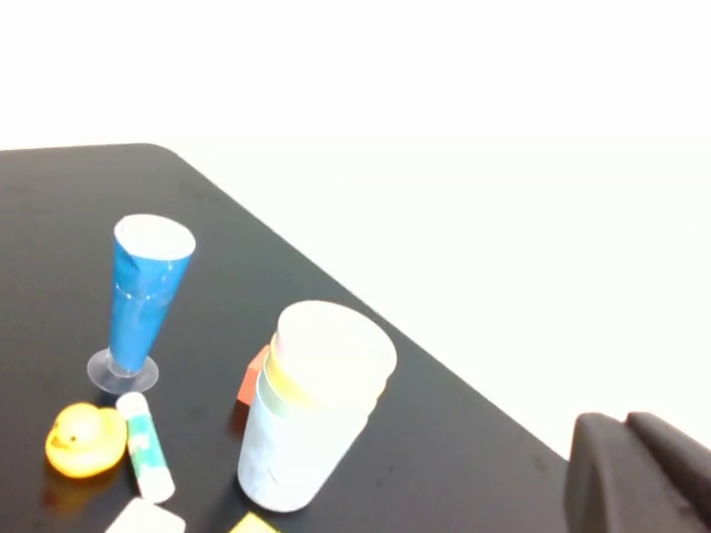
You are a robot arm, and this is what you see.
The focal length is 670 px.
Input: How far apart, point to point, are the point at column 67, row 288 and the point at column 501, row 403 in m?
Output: 0.400
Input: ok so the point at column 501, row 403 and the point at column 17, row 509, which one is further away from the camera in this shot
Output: point at column 501, row 403
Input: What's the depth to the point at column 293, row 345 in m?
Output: 0.357
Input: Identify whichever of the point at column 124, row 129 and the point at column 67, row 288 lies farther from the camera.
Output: point at column 124, row 129
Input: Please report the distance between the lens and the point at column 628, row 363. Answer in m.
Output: 0.567
